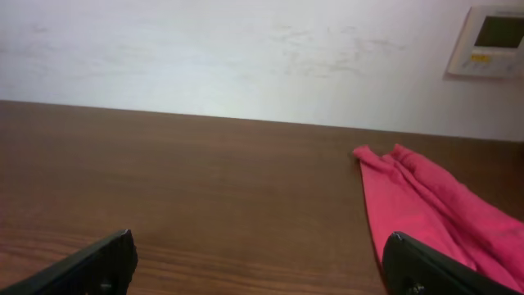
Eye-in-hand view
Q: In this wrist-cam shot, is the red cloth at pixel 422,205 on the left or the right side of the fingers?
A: Right.
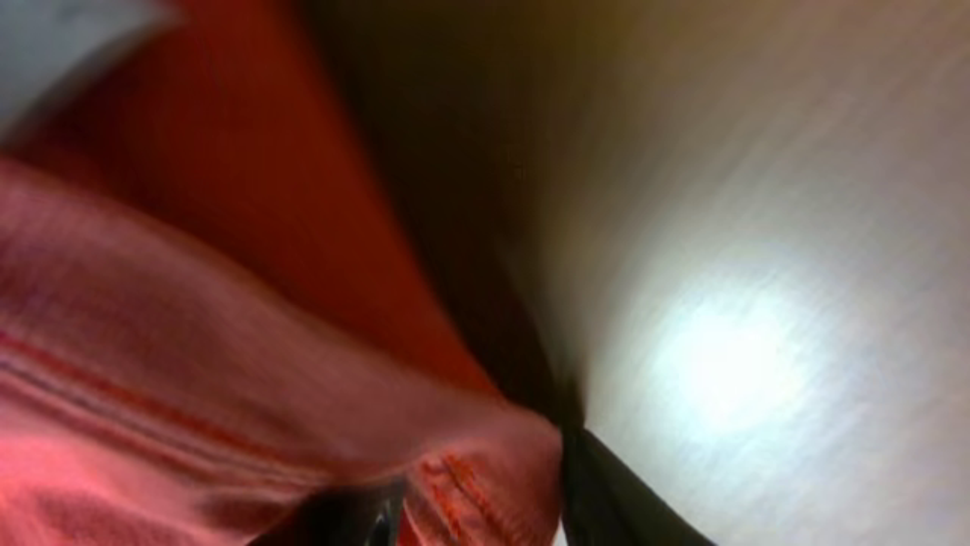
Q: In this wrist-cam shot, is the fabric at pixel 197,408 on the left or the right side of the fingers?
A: Left.
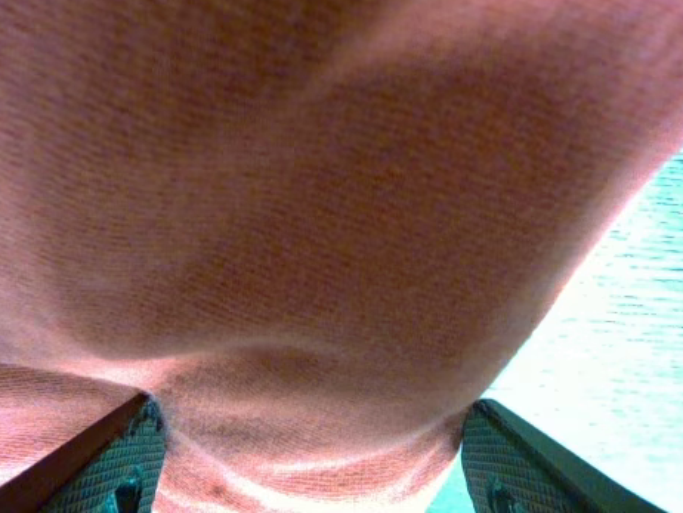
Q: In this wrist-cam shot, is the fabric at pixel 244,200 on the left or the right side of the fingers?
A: Left.
